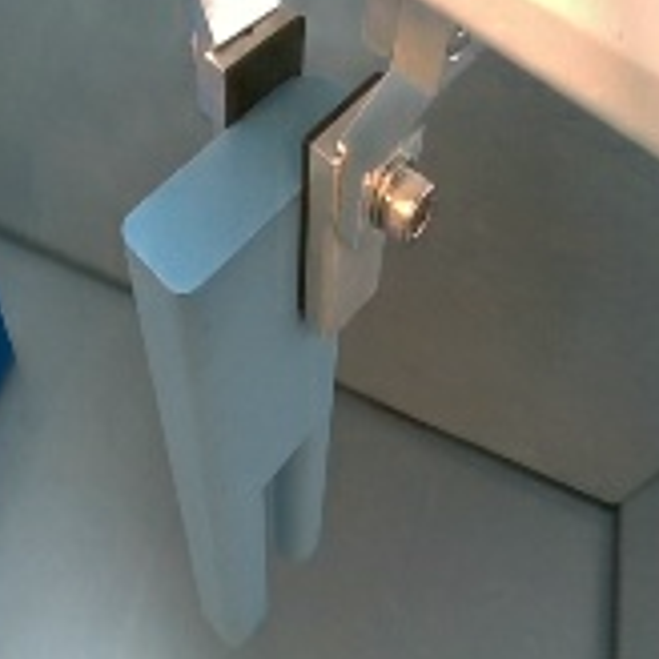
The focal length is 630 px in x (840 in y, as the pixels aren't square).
What distance separates the spot at [311, 512] from the camera? A rough figure will do. Say it as you would aloud.

nine inches

Estimate the distance between the camera and the spot at [512, 520]. A rough figure will do. Say it as you would aloud.

fifteen inches

Check whether the distance from the camera to the spot at [58, 202] exceeds 7 inches. (Y/N)

Y

Please tell me the depth of the spot at [564, 532] as seen from the camera. A rough figure will do. Say it as you would aloud.

fifteen inches

I'd like the distance from the camera to the spot at [18, 375]. A rough figure will do. Say it as you would aloud.

fourteen inches

how far away is the spot at [411, 584] from the camera in this shot
A rough figure will do. Say it as you would aloud.

fourteen inches

